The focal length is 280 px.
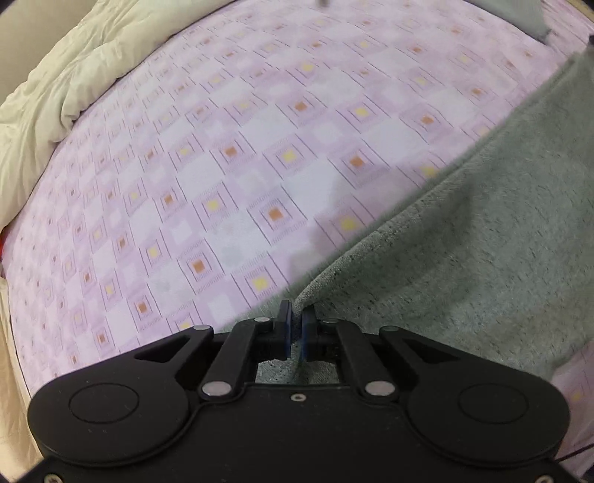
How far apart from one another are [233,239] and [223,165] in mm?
79

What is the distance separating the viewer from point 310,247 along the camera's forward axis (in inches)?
8.63

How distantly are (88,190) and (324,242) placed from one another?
365 millimetres

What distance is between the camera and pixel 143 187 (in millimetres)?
290

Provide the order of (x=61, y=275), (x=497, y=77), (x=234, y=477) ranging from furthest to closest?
(x=61, y=275) → (x=497, y=77) → (x=234, y=477)

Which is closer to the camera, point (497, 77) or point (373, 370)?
point (373, 370)

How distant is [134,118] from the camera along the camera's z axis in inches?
13.24

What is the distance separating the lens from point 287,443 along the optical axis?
0.146 feet

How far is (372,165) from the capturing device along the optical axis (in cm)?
22.4

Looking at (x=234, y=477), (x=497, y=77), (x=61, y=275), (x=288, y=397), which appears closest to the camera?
(x=234, y=477)

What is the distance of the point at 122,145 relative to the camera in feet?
1.075

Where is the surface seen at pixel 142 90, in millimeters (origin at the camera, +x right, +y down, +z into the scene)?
(-256, -252, 354)

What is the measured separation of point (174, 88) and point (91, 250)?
256 mm

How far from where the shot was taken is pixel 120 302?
10.17 inches

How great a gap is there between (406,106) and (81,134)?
0.556 m

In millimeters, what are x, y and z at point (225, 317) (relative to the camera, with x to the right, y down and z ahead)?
(-61, 62, 223)

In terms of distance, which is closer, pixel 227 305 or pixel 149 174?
pixel 227 305

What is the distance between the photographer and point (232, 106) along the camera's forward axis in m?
0.284

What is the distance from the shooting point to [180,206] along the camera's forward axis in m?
0.266

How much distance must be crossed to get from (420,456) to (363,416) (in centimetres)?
1.7

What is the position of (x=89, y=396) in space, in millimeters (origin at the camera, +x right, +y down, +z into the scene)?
(-51, 38, 46)

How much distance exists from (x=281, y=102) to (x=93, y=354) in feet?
1.209

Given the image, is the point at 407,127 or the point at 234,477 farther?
the point at 407,127
